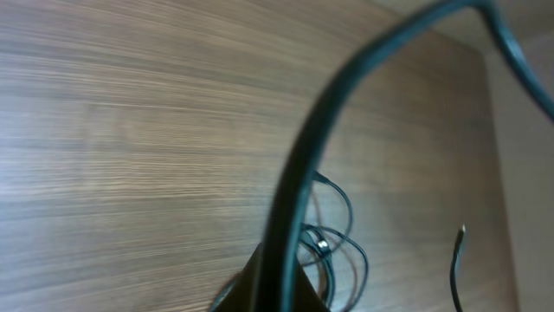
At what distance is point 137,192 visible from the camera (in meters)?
0.31

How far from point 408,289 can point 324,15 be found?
1.714 ft

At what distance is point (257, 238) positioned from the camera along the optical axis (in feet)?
1.24

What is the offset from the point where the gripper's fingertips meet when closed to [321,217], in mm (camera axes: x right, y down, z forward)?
(69, 60, 341)

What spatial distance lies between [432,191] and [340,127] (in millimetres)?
276

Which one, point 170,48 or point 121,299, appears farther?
point 170,48

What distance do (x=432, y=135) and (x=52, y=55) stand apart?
0.67 m

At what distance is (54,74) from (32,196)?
0.12 metres

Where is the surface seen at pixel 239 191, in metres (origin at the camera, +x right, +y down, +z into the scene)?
(-0.051, 0.046, 0.373)

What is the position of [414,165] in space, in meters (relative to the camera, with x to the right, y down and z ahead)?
(0.279, 0.017, 0.571)

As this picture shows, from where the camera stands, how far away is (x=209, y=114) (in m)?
0.37

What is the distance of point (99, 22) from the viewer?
315mm

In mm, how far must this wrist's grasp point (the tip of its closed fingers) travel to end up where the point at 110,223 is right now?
269

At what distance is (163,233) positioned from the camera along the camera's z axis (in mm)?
320

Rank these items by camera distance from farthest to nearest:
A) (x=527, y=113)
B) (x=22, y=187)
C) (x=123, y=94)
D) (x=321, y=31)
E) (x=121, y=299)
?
(x=527, y=113), (x=321, y=31), (x=123, y=94), (x=121, y=299), (x=22, y=187)

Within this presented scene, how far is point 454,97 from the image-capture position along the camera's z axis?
68.9cm

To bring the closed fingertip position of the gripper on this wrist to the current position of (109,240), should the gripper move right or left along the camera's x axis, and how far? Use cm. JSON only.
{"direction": "left", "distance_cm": 17.6}

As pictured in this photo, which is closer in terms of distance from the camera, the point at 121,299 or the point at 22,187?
the point at 22,187

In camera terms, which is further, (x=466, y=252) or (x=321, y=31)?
(x=466, y=252)

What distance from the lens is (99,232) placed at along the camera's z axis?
289mm

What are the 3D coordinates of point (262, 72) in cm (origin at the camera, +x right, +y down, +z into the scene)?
(-2.2, -12.5, 41.7)

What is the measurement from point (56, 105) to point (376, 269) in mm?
506

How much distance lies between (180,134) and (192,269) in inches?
6.35

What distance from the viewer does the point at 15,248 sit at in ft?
0.84

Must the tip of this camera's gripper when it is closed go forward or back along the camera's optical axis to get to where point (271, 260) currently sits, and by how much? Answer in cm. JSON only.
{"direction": "back", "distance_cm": 1.7}

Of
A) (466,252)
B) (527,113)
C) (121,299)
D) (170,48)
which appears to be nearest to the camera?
(121,299)

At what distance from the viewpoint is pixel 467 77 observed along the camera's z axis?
735 millimetres
